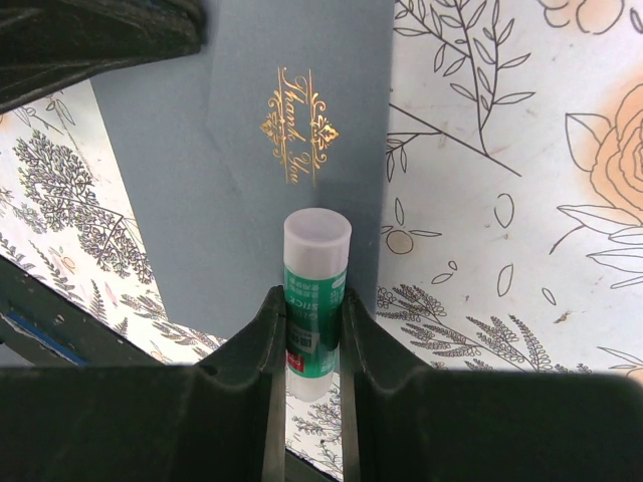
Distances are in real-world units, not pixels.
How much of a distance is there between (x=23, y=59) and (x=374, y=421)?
125mm

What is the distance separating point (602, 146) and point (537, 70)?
2.5 cm

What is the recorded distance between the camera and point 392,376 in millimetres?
73

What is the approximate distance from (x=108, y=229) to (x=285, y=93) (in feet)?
0.40

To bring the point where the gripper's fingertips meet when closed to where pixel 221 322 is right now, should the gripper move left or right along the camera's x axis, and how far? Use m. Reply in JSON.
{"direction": "left", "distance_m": 0.047}

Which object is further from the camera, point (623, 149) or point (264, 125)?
point (264, 125)

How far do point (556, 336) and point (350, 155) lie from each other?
0.09 meters

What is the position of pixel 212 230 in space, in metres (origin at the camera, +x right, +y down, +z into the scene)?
(-0.044, -0.006, 0.159)

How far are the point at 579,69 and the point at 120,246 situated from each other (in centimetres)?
19.1

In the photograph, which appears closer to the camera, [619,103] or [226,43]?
[619,103]

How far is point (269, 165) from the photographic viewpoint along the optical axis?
13.1 centimetres

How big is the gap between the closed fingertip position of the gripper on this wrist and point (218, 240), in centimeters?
4.7

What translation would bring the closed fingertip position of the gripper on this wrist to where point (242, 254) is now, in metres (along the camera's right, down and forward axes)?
(-0.031, -0.015, 0.010)

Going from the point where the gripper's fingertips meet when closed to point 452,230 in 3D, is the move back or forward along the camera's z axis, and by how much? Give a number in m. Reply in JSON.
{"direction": "back", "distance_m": 0.028}

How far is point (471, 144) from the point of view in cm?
10.6

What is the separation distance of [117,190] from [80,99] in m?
0.04

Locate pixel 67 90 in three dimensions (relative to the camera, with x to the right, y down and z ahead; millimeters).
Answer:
(-97, -59, 149)

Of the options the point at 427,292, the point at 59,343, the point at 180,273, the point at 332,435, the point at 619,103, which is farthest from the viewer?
the point at 59,343

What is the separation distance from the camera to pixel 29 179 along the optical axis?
18.9 cm

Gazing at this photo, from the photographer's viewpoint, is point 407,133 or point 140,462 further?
point 407,133

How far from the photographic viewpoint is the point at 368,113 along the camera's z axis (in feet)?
0.36

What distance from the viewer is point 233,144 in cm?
13.2

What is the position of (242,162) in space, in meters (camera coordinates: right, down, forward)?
(-0.027, -0.028, 0.135)

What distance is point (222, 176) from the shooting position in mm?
142

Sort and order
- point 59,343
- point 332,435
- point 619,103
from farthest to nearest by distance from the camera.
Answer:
point 59,343 → point 332,435 → point 619,103

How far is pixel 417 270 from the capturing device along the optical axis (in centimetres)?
13.4

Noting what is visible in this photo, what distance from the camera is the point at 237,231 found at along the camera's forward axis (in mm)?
154
